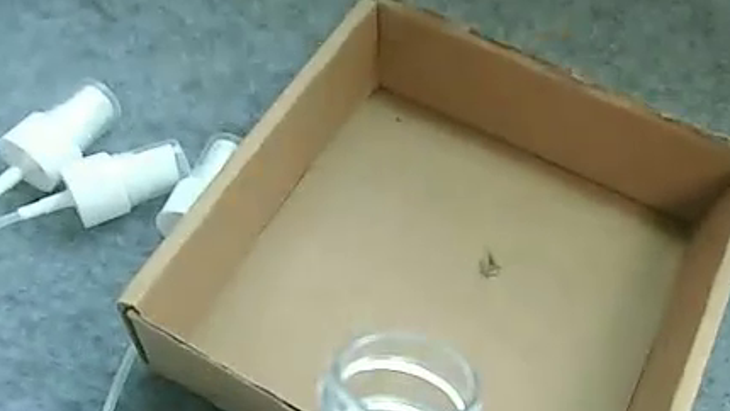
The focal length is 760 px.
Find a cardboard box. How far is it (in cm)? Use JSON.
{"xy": [437, 184], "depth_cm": 29.0}
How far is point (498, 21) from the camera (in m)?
0.339
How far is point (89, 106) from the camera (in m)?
0.275
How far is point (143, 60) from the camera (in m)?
0.308
